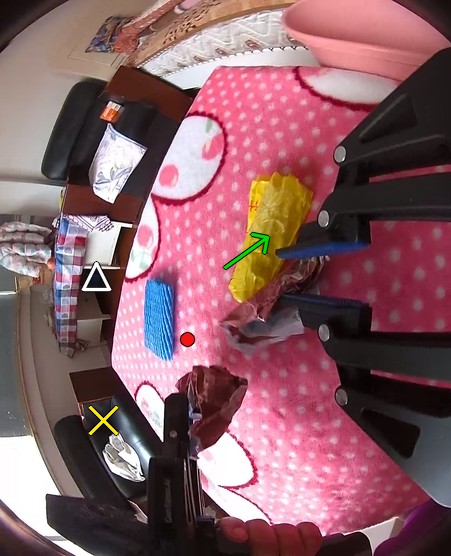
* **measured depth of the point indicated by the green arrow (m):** 0.13
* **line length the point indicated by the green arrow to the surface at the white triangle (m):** 2.17
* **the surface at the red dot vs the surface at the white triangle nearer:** surface at the red dot
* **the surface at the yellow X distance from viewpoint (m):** 0.91
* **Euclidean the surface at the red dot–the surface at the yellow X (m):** 1.28
